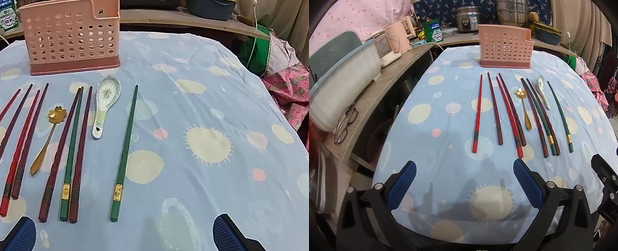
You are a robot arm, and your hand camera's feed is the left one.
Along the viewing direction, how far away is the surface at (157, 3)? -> 86.6 centimetres
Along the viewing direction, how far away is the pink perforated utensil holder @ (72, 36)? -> 36.4 centimetres
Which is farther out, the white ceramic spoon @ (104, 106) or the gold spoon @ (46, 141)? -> the white ceramic spoon
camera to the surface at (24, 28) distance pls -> 33.0 centimetres
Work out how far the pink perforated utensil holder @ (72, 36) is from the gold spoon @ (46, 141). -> 21.4 centimetres
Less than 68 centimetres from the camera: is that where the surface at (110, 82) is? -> yes
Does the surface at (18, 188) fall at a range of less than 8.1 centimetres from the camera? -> no
